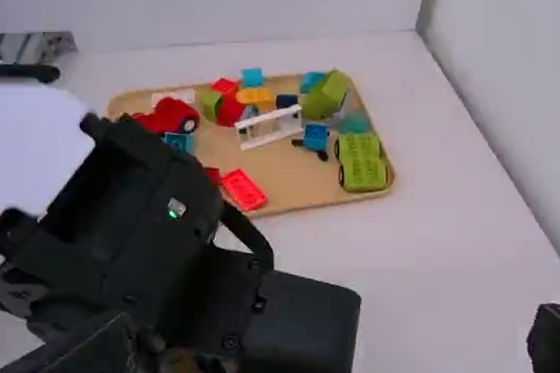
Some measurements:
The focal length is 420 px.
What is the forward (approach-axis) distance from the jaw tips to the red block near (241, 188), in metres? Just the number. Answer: 0.397
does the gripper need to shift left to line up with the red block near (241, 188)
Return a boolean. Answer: True
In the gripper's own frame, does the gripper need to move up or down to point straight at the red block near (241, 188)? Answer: down
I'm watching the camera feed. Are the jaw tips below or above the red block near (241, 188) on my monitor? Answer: Below
